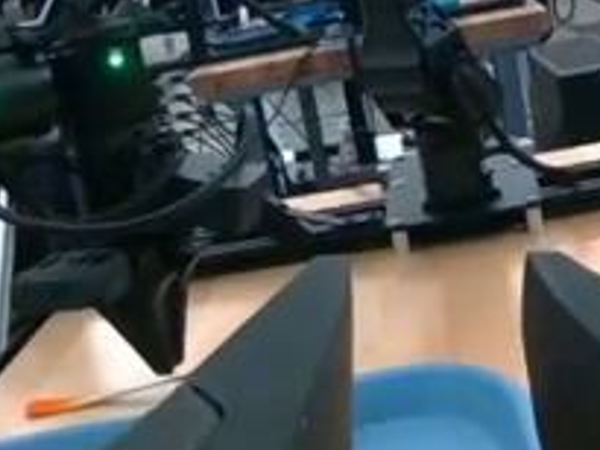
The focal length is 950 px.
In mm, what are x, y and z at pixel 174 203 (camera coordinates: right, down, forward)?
(-68, -13, 527)

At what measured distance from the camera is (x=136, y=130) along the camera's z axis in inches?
20.93

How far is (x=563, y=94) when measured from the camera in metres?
2.32

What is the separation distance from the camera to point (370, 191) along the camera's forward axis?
0.86m

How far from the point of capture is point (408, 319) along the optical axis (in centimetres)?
64.0

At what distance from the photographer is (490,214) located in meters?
0.74

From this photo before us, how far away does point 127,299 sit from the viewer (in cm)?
53.7

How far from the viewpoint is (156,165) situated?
1.767ft

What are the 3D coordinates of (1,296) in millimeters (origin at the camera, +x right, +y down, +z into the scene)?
(-227, 53, 748)

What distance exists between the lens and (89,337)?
2.384 feet

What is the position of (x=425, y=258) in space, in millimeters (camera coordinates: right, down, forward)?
(99, 25, 733)

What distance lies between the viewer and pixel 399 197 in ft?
2.65
